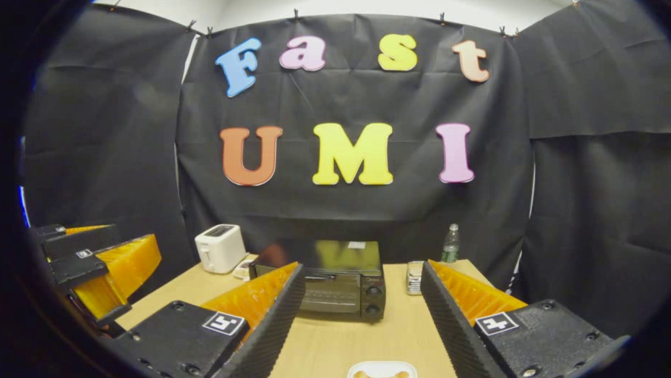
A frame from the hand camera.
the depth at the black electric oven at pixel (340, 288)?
The depth is 517 millimetres.
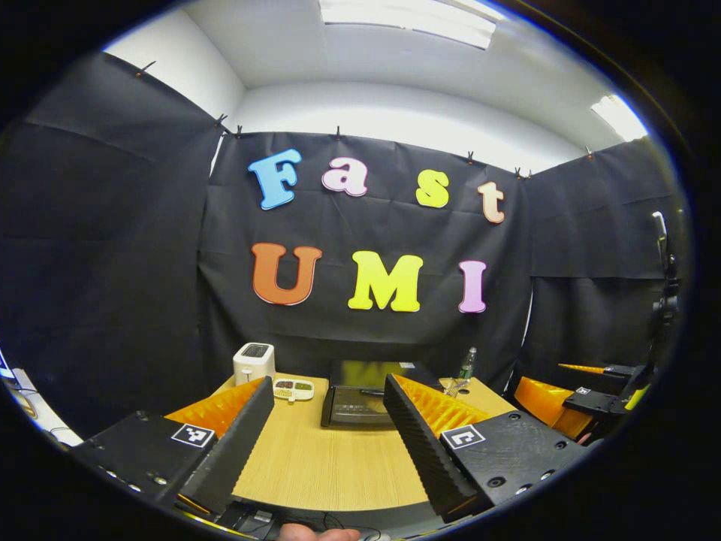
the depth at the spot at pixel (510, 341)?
The depth is 1085 millimetres.
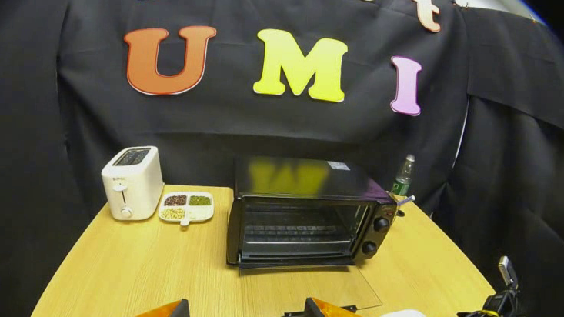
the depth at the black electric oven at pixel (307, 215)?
The depth is 554 millimetres.
